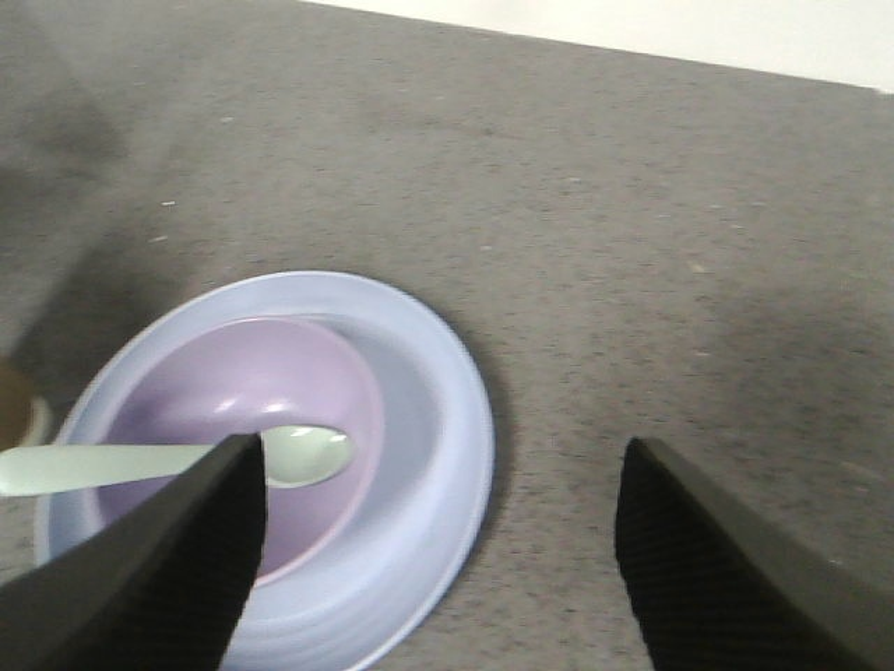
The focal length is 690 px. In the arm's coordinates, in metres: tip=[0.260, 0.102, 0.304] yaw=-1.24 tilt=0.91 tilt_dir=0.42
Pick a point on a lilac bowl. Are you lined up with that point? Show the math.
Lilac bowl: pixel (259, 373)
Going straight down, the gripper lands at: (496, 635)
Error right in the picture ≈ -0.124 m
Error up in the picture ≈ 0.126 m
Picture right, in the arm's axes = (cos(yaw), sin(yaw)) = (cos(-1.24), sin(-1.24)) = (0.325, -0.946)
Picture up, in the arm's axes = (-sin(yaw), cos(yaw)) = (0.946, 0.325)
Move = error right · picture right + error up · picture up = -0.124 · (0.325, -0.946) + 0.126 · (0.946, 0.325) = (0.079, 0.158) m
New position = tip + move = (0.260, 0.102) + (0.079, 0.158) = (0.339, 0.260) m
Length of the move = √(0.079² + 0.158²) = 0.177 m
Lined up (within 0.02 m)? 0.177 ≥ 0.02, so no
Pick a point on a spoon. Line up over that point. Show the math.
Spoon: pixel (302, 455)
Going straight down, the gripper lands at: (496, 635)
Error right in the picture ≈ -0.097 m
Error up in the picture ≈ 0.082 m
Picture right, in the arm's axes = (cos(yaw), sin(yaw)) = (cos(-1.24), sin(-1.24)) = (0.325, -0.946)
Picture up, in the arm's axes = (-sin(yaw), cos(yaw)) = (0.946, 0.325)
Move = error right · picture right + error up · picture up = -0.097 · (0.325, -0.946) + 0.082 · (0.946, 0.325) = (0.046, 0.118) m
New position = tip + move = (0.260, 0.102) + (0.046, 0.118) = (0.306, 0.220) m
Length of the move = √(0.046² + 0.118²) = 0.127 m
Lined up before moving (within 0.02 m)? 0.127 ≥ 0.02, so no
